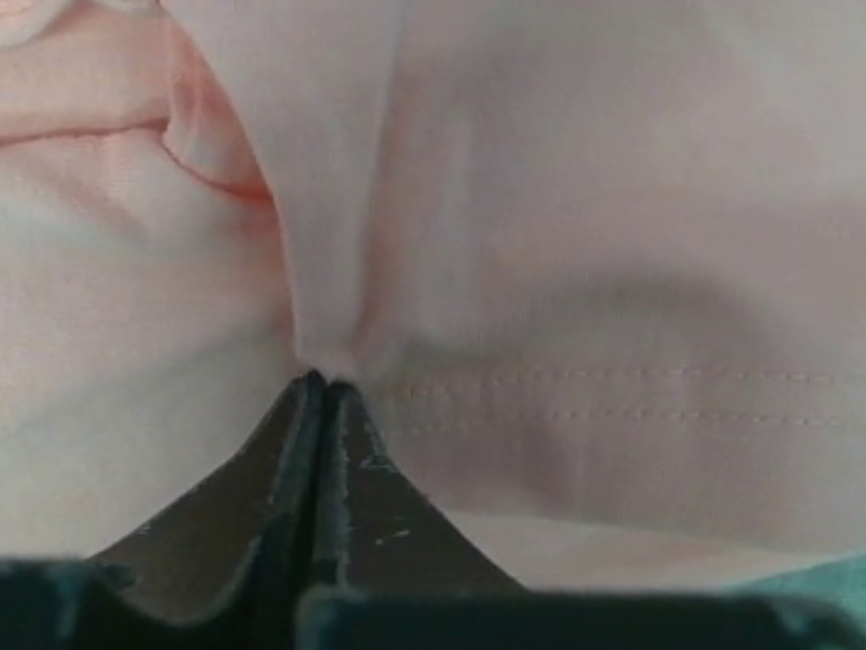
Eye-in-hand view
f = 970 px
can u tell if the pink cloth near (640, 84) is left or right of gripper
right
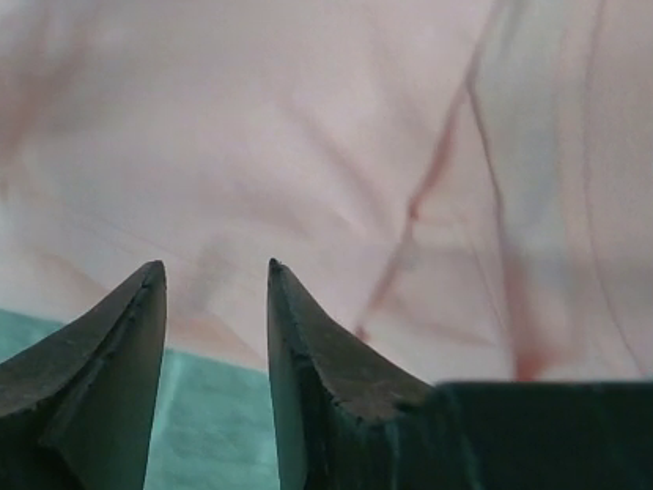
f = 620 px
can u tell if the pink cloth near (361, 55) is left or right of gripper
right
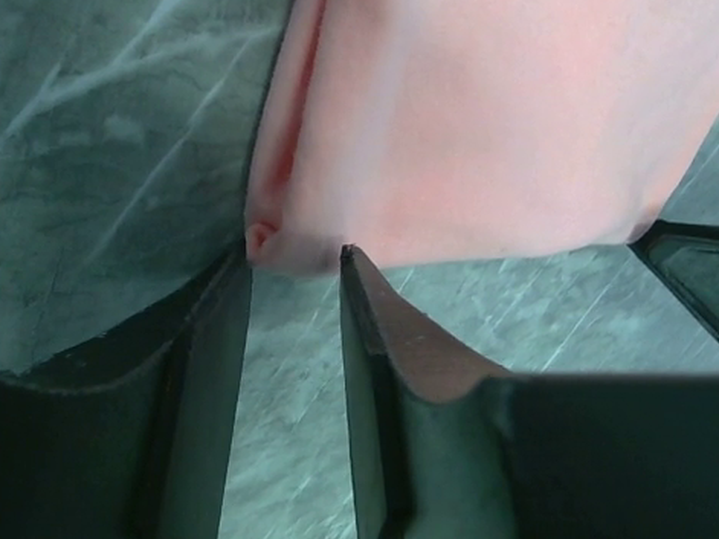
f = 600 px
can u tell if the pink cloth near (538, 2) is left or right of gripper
right
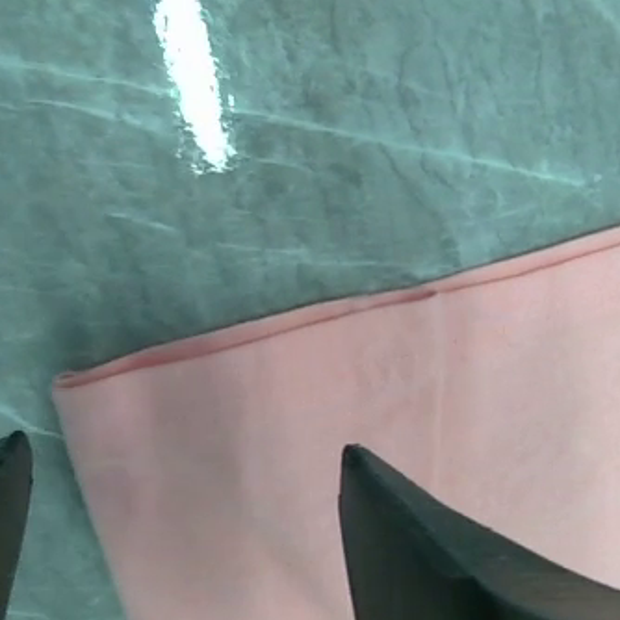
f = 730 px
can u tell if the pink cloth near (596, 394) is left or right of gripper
right
